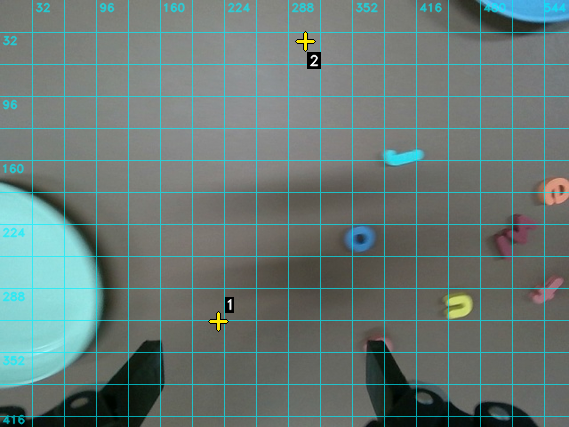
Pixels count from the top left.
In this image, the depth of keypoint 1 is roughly 35 centimetres.
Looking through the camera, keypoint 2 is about 29 centimetres away.
